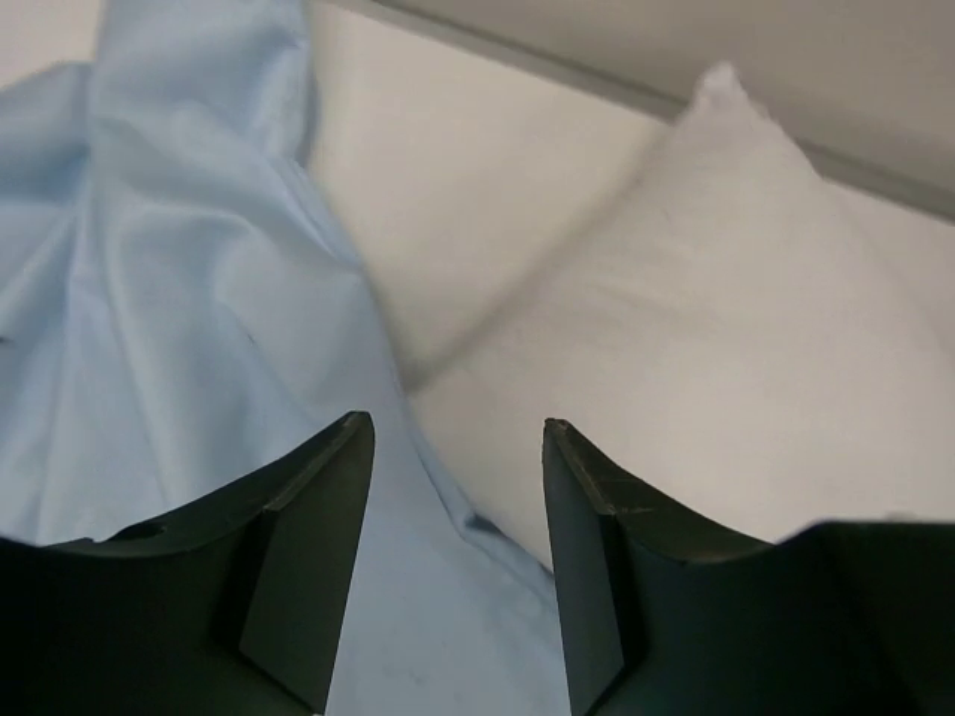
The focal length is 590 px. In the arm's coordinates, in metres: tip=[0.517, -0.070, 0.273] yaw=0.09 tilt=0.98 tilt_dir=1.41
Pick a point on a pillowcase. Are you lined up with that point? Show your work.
Pillowcase: at (179, 299)
Where the gripper would land if it went straight down: (336, 405)
Offset right in the picture ≈ -0.096 m
Offset up in the picture ≈ 0.065 m
Picture right, in the arm's axes = (cos(yaw), sin(yaw)) = (cos(0.09), sin(0.09)) = (0.996, 0.090)
Picture up, in the arm's axes = (-sin(yaw), cos(yaw)) = (-0.090, 0.996)
Move = offset right × picture right + offset up × picture up = -0.096 × (0.996, 0.090) + 0.065 × (-0.090, 0.996) = (-0.101, 0.056) m
Target = tip + move = (0.517, -0.070) + (-0.101, 0.056) = (0.416, -0.014) m
Distance to move = √((-0.101)² + 0.056²) = 0.115 m
Lined up (within 0.02 m)? 0.115 ≥ 0.02, so no
